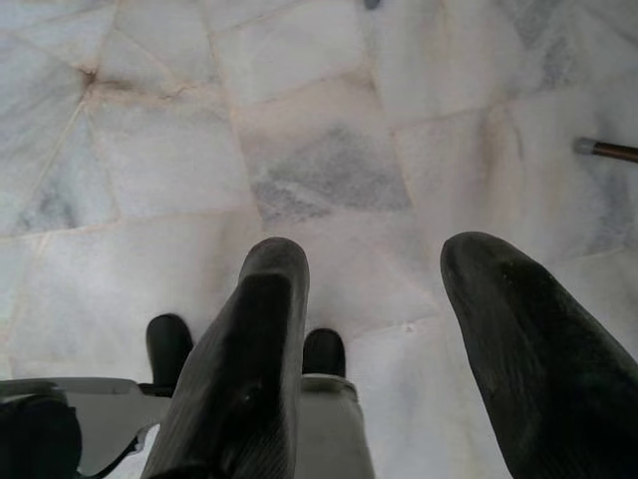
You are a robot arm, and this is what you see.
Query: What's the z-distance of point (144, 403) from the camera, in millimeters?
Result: 435
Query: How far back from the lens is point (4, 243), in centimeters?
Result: 68.6
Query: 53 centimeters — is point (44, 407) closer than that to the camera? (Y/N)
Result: Y
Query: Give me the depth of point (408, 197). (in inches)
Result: 26.7
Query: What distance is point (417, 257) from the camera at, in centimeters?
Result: 66.8
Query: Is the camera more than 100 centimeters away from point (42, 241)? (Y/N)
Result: N
